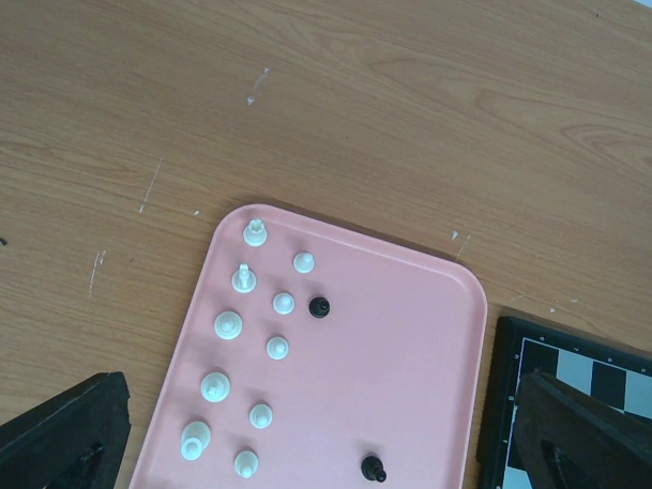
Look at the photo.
Q: what is distance of point (71, 63) to the camera
Use cm. Number only.
A: 32.4
Q: Does point (619, 96) or point (30, 97) sit farther from the camera?
A: point (619, 96)
Q: From the camera's point of view, is point (293, 410) or point (101, 6) farther away?
A: point (101, 6)
Q: Tell me the distance from the viewpoint to point (117, 198). Use cm. Number only.
A: 30.7
